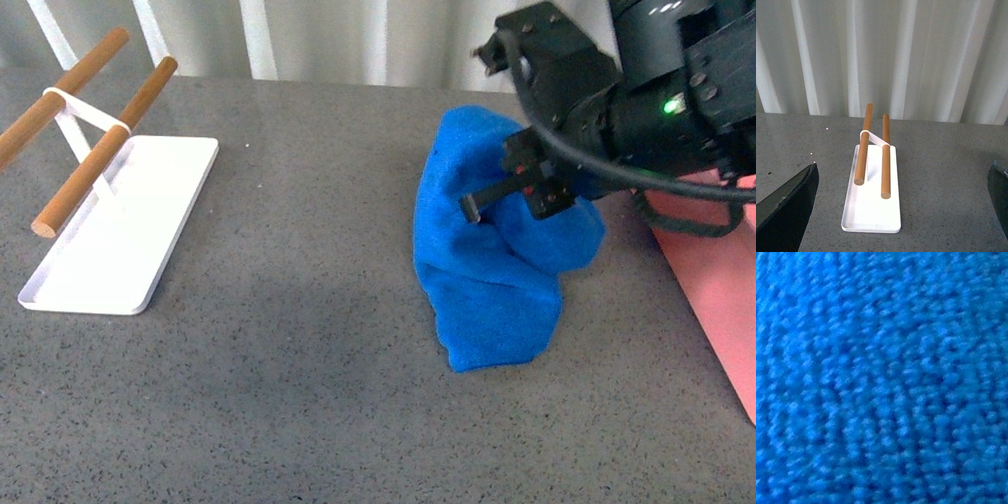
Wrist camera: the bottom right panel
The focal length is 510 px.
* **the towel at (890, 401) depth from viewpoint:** 6.2 cm
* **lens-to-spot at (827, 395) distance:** 6.3 cm
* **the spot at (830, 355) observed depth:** 6.5 cm
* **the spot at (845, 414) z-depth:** 6.2 cm
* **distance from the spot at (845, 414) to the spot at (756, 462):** 1.2 cm
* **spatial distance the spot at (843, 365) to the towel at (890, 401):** 0.8 cm
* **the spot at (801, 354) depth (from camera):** 6.6 cm
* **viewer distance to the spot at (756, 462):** 6.1 cm
